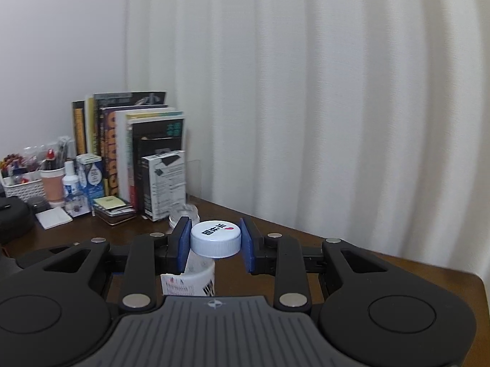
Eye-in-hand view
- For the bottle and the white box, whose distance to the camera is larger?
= white box
